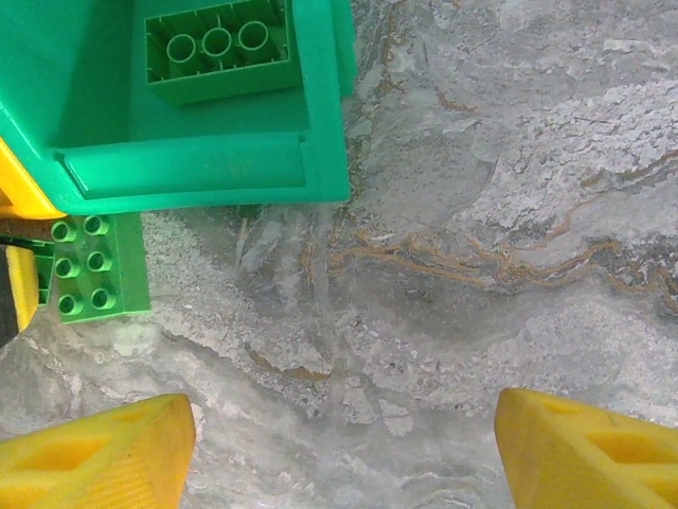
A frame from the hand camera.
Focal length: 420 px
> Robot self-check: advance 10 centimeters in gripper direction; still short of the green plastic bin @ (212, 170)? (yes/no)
no
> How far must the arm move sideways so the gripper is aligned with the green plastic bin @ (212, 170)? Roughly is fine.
left by 5 centimeters
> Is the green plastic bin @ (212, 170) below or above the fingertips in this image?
above
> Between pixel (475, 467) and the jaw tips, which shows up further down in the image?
pixel (475, 467)
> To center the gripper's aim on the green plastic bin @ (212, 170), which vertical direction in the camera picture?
up
